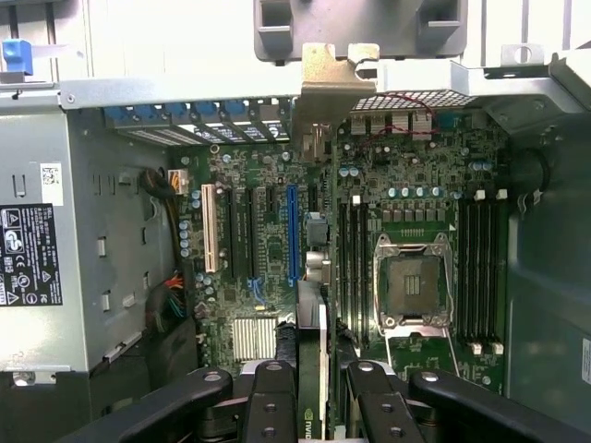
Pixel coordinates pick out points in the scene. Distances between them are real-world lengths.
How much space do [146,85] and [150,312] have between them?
0.19m

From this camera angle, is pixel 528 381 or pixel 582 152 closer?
pixel 582 152

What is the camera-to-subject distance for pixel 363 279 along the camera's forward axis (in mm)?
359

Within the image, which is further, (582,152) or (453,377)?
(582,152)

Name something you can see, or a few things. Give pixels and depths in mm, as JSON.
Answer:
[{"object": "gpu", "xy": [313, 314], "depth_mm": 139}, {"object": "CPU socket", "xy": [413, 285], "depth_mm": 356}]

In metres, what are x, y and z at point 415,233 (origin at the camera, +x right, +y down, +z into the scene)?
(0.117, 0.007, 0.352)

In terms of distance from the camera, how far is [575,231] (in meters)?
0.26

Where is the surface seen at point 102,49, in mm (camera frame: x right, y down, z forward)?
(-202, -186, 379)

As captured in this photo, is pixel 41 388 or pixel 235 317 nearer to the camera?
pixel 41 388

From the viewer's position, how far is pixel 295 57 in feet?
1.19

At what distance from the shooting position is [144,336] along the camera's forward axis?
295mm

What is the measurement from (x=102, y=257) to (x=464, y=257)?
314mm

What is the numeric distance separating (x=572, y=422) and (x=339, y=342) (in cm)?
24.5

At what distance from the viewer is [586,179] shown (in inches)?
9.49

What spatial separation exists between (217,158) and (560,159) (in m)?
0.29

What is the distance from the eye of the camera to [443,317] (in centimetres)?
35.6

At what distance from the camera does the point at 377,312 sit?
0.36 metres

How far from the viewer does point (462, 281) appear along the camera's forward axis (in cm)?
35.3
